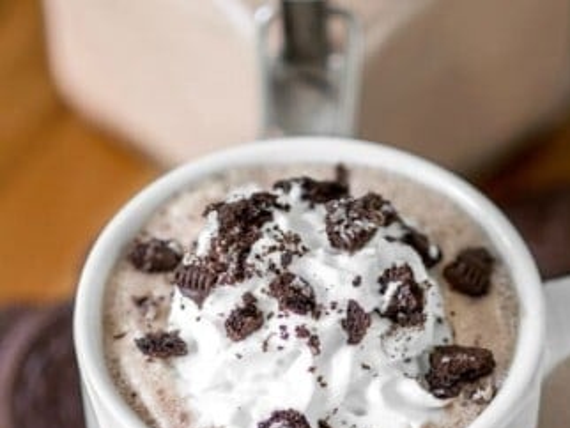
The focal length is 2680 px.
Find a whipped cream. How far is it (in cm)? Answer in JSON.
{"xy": [314, 333], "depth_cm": 49.7}
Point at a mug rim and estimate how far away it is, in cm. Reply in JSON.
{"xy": [308, 154], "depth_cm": 53.8}
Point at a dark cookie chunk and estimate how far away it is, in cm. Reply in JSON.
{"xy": [238, 234], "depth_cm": 50.6}
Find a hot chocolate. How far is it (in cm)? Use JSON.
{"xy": [310, 322], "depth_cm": 49.8}
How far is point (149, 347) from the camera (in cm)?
50.7
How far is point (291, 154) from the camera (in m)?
0.538
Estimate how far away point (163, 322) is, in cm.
51.6
